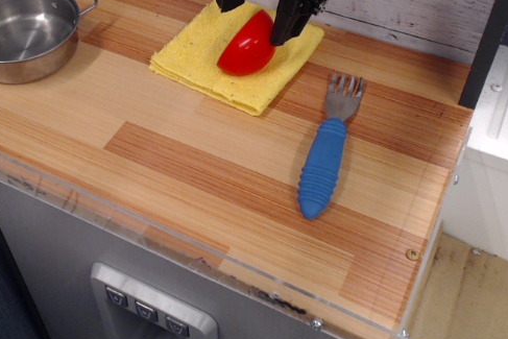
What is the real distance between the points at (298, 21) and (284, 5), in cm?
3.2
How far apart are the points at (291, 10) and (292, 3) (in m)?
0.006
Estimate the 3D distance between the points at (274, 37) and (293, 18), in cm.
2.6
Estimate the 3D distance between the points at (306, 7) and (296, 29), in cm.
3.5
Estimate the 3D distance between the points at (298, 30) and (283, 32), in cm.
2.4
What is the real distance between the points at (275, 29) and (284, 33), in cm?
0.7
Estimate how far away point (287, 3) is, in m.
0.44
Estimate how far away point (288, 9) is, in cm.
44.5
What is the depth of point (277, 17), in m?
0.46
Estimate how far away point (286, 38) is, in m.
0.46
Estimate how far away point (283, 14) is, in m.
0.45
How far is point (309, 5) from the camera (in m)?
0.44
